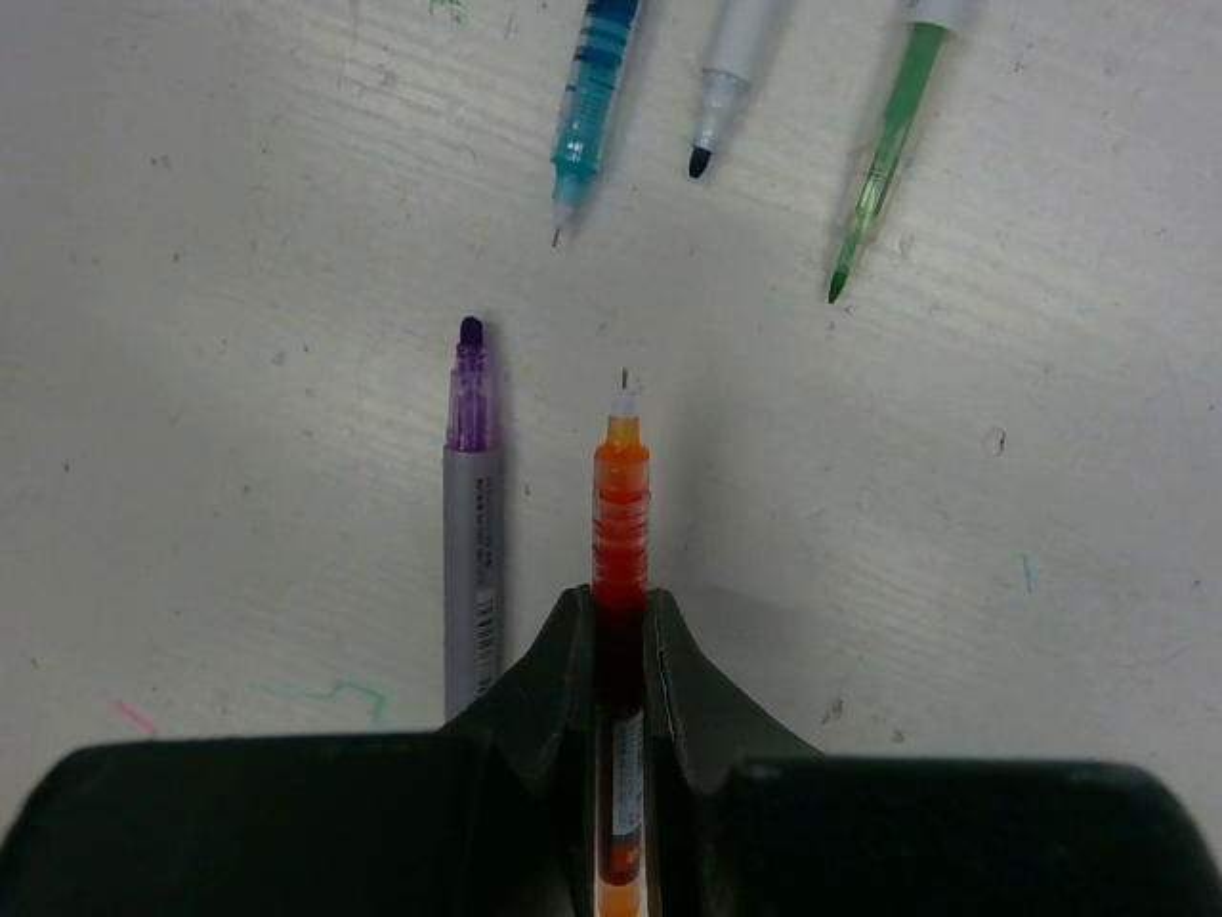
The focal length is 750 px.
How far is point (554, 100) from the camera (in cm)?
13.7
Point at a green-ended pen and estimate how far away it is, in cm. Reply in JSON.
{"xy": [881, 190], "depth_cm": 12.9}
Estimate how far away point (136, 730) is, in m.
0.185
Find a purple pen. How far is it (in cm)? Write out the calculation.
Position in the image: (472, 524)
Opposite edges: (443, 518), (501, 518)
Apparent size = 501 − 443 = 58 px
Actual size ≈ 1.2 cm
Distance from the camera = focal length × actual size / apparent size = 750 × 1.2 / 58 = 15.5 cm
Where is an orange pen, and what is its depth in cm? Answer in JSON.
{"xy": [621, 459], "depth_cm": 13.7}
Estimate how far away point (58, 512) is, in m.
0.172
